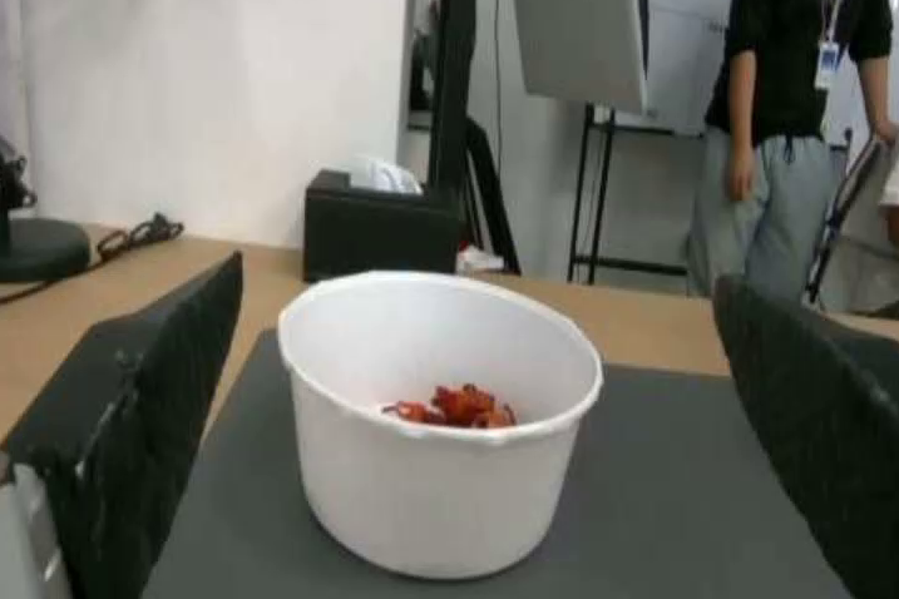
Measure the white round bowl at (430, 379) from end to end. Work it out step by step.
Real size ≈ 22.0 cm
Opposite edges: (363, 558), (468, 280)
Apparent size = √((468 - 363)² + (558 - 280)²) = 297 px
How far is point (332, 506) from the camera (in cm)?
38.8
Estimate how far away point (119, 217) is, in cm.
89.7
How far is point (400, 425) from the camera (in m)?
0.336
